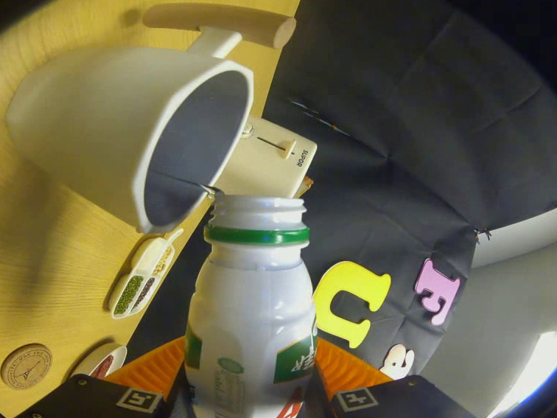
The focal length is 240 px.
Input: Tell me how far it is between point (286, 169) and the cream box near (271, 161).
Output: Looks like 1.2 inches.
Input: Work out which of the cream box near (271, 161) and point (247, 309) is closer to the camera.
Output: Point (247, 309) is in front.
Input: Under 0.8 inches from the camera, point (161, 399)? Yes or no?
Output: no
